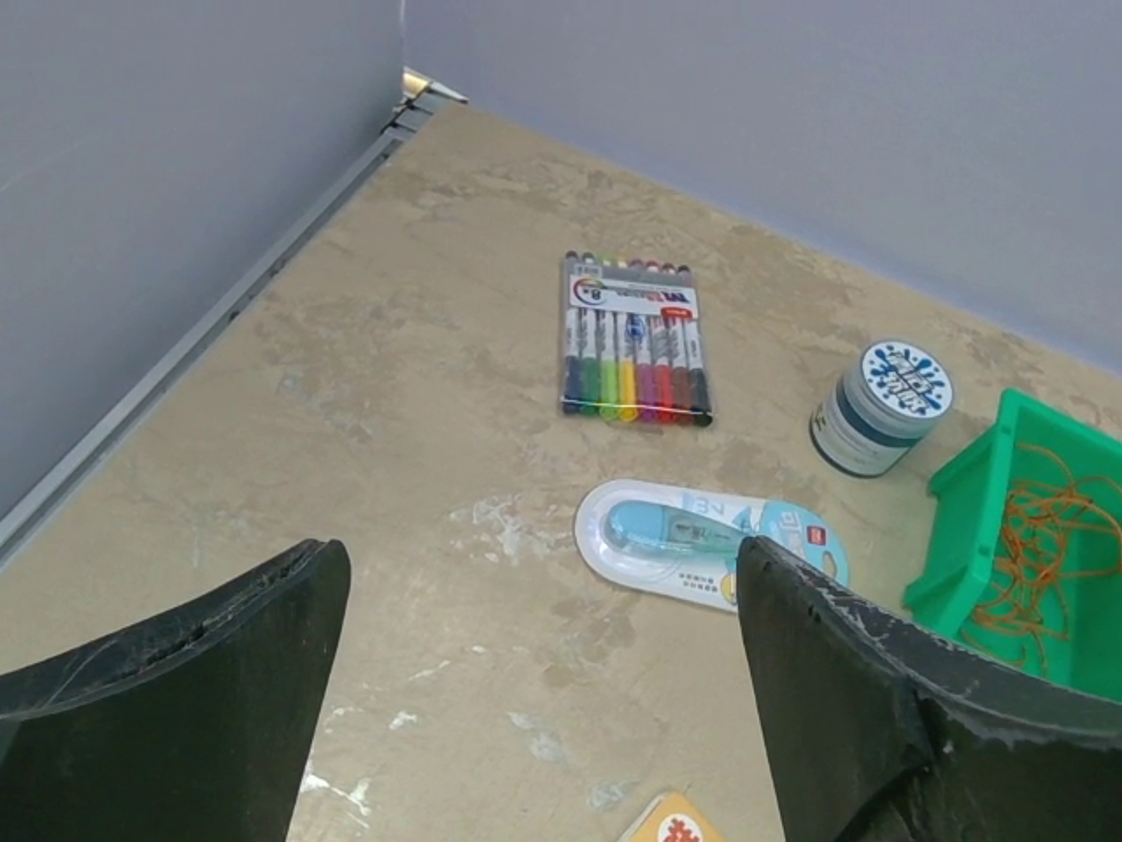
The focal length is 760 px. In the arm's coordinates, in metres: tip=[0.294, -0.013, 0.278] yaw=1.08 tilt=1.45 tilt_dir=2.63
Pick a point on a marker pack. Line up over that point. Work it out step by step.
Marker pack: at (632, 328)
Where the gripper would land: (465, 792)
Gap right in the image ≈ 0.087 m
Gap up in the image ≈ 0.293 m
Image right, in the arm's axes = (cos(yaw), sin(yaw)) = (cos(1.08), sin(1.08)) = (0.471, 0.882)
Image up, in the arm's axes = (-sin(yaw), cos(yaw)) = (-0.882, 0.471)
Move = gap right * image right + gap up * image up = 0.087 * (0.471, 0.882) + 0.293 * (-0.882, 0.471) = (-0.217, 0.215) m
Goal = tip + move = (0.294, -0.013) + (-0.217, 0.215) = (0.077, 0.202) m
Length of the move = sqrt((-0.217)^2 + 0.215^2) = 0.305 m
Lined up already (within 0.02 m)? 0.305 >= 0.02, so no
